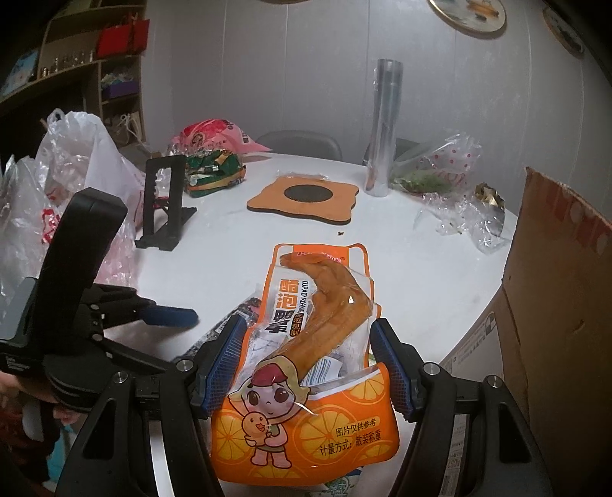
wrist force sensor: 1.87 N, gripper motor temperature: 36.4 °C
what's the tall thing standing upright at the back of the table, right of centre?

it's a shiny, silvery roll that looks like plastic wrap.

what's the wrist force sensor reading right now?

the wrist force sensor reads 1.87 N.

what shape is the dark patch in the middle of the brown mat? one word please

oval

How far does the silver roll seen at <382, 126> lie from the point of view of this shot, in cm?

40.3

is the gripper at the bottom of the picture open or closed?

partly open, gripping something

